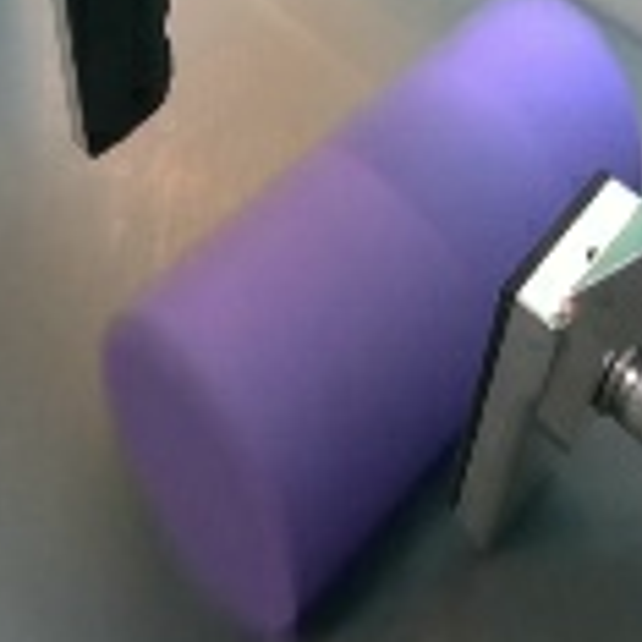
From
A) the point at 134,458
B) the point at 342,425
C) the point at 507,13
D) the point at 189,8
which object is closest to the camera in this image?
the point at 342,425

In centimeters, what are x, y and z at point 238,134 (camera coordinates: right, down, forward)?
(-2.2, -3.6, 22.7)

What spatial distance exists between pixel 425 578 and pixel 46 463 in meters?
0.078

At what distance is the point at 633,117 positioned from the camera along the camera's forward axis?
0.571 ft

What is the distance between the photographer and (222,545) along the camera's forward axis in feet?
0.470

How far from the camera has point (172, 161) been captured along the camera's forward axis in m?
0.220

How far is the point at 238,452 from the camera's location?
0.407 feet

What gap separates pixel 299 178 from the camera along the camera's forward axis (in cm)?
14.9

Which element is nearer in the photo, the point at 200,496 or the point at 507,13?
the point at 200,496

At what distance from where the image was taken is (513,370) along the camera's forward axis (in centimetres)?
12.9

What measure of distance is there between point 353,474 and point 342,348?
1.5cm

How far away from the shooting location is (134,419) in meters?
0.146

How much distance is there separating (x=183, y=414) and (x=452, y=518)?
2.56 inches

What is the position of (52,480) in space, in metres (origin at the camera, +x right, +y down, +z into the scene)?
(-0.054, 0.024, 0.168)

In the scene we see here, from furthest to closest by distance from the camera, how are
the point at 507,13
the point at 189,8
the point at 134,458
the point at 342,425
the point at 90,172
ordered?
the point at 189,8
the point at 90,172
the point at 507,13
the point at 134,458
the point at 342,425

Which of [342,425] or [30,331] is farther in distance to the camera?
[30,331]

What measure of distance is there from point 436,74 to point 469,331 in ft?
0.132

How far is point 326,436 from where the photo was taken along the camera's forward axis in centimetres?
12.9

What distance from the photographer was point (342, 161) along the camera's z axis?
14.9 centimetres

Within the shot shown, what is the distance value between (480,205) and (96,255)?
3.75 inches

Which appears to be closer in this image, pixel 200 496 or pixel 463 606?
pixel 200 496

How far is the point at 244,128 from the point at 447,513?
98 mm

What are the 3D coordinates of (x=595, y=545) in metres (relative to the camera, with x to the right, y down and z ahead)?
(0.054, 0.034, 0.171)
